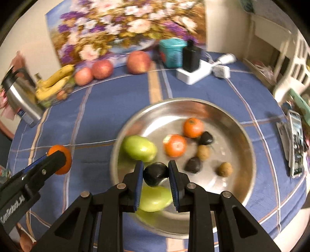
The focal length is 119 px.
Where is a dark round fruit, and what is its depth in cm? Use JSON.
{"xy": [155, 173], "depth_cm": 10.4}
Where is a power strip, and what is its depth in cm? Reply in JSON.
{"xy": [190, 76], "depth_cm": 26.5}
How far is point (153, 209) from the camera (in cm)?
13.0
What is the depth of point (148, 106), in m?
0.214
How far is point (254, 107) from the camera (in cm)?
22.5
